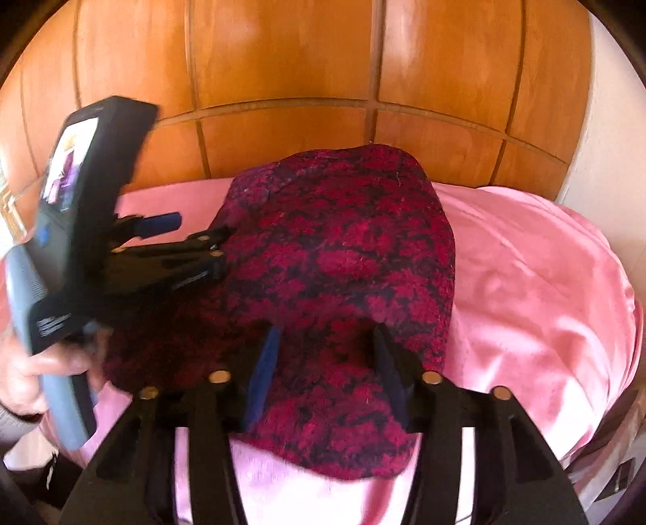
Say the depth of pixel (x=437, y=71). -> 0.315 meters.
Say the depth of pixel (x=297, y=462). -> 0.081 meters.
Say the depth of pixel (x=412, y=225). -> 0.146 meters.
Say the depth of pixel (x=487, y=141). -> 0.414 meters.
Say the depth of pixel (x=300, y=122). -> 0.412 meters.
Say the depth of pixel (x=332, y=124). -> 0.414 meters.
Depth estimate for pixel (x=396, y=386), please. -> 0.075 meters.
